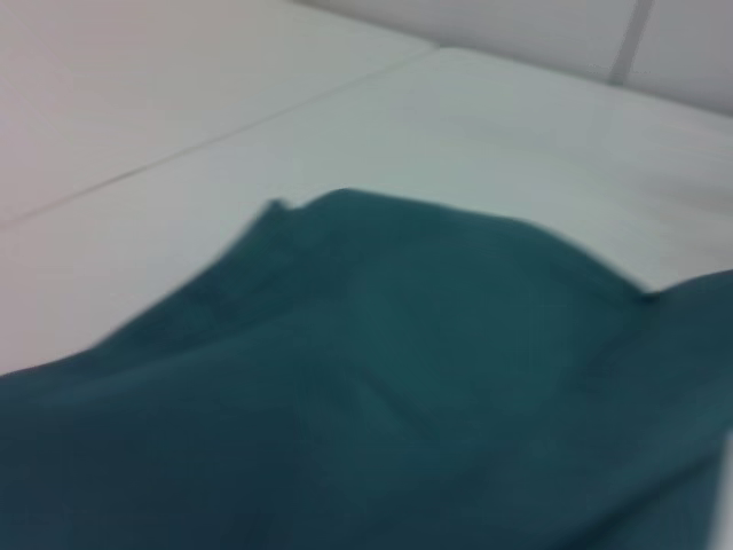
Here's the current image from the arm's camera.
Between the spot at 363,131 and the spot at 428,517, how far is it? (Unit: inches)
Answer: 14 inches
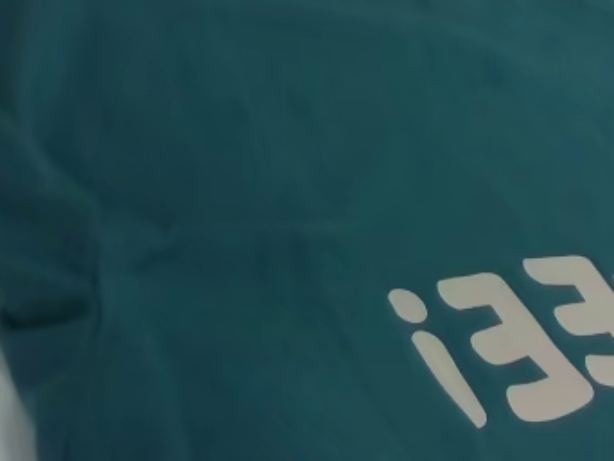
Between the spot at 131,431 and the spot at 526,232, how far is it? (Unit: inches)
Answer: 7 inches
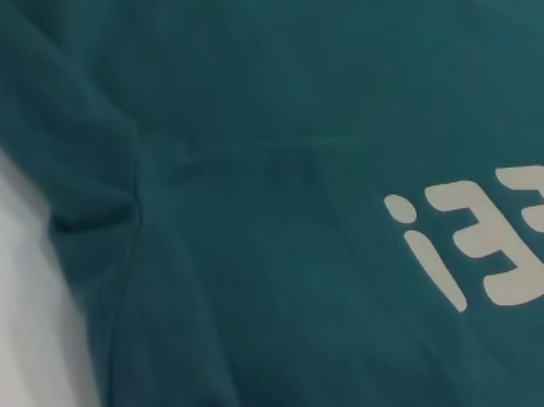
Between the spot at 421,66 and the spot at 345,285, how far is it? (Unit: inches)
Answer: 5 inches
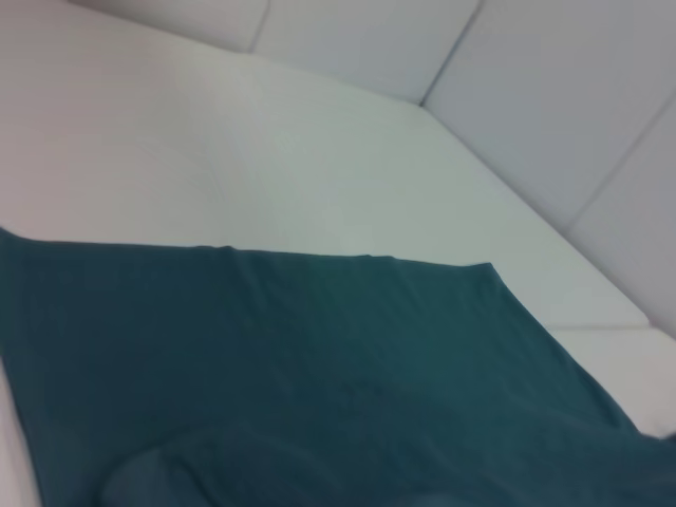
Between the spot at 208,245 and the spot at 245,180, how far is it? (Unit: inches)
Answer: 6 inches
